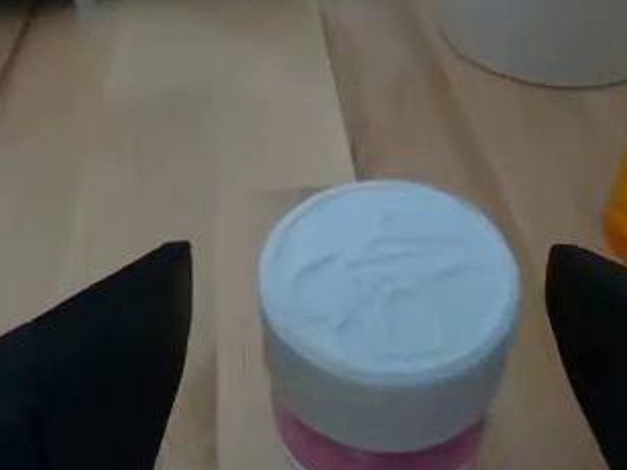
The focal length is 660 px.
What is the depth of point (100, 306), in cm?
8.0
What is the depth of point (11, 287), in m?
0.194
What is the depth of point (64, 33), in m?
0.311
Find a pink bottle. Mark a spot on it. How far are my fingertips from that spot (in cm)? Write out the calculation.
Where the fingertips would meet: at (383, 279), depth ≈ 11.0 cm
Pink bottle: at (383, 332), depth ≈ 8.8 cm
Ahead = object depth − fingertip depth = 8.8 − 11.0 = -2.2 cm
Right of the fingertips ≈ -0.2 cm
Down from the fingertips ≈ 0.3 cm
Distance = √(ahead² + right² + down²) = √((-2.2)² + (-0.2)² + 0.3²) = 2.2 cm
